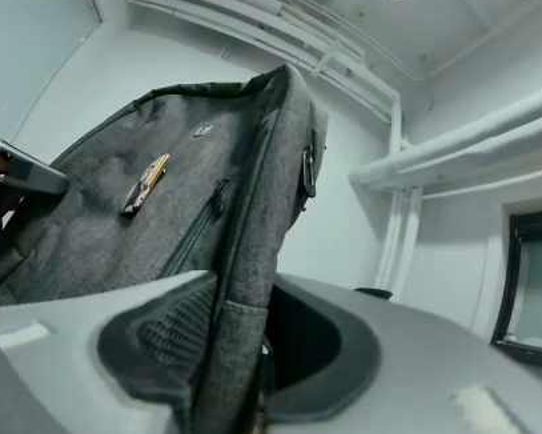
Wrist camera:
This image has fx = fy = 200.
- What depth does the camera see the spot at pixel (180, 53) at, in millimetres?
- Close to 1356 millimetres.
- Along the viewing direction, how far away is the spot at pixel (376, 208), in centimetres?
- Approximately 203.1 centimetres.
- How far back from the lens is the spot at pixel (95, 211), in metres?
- Its depth is about 0.134 metres.
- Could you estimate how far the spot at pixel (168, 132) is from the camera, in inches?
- It's about 6.8 inches away.
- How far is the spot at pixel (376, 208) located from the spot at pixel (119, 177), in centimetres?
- Best guess: 225.1 centimetres.
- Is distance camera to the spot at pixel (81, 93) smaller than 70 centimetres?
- no
